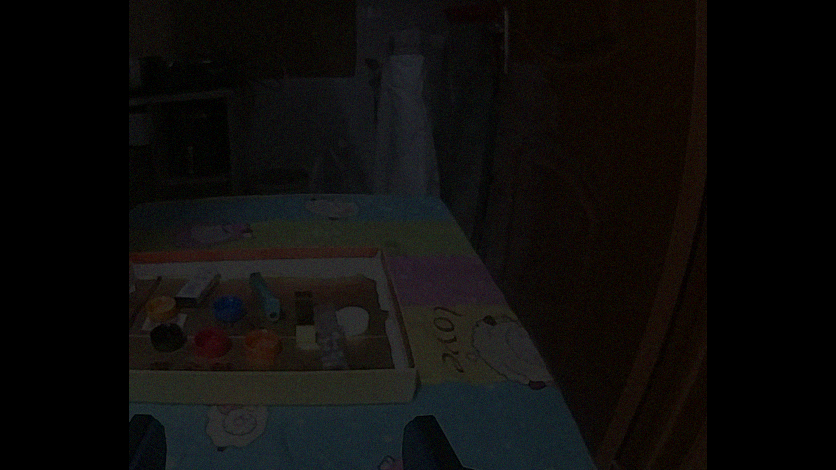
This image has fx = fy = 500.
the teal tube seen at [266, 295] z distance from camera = 45.0 centimetres
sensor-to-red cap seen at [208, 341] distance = 40.5 centimetres
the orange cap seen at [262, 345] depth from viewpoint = 41.2 centimetres
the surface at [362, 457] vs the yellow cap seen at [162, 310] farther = The yellow cap seen at [162, 310]
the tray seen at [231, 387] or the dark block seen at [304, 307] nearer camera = The tray
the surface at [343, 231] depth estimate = 68.9 centimetres
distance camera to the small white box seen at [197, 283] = 48.8 centimetres
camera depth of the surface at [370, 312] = 48.5 centimetres
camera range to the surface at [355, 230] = 70.0 centimetres
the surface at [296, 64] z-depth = 221.1 centimetres
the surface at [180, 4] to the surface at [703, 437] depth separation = 142.2 centimetres
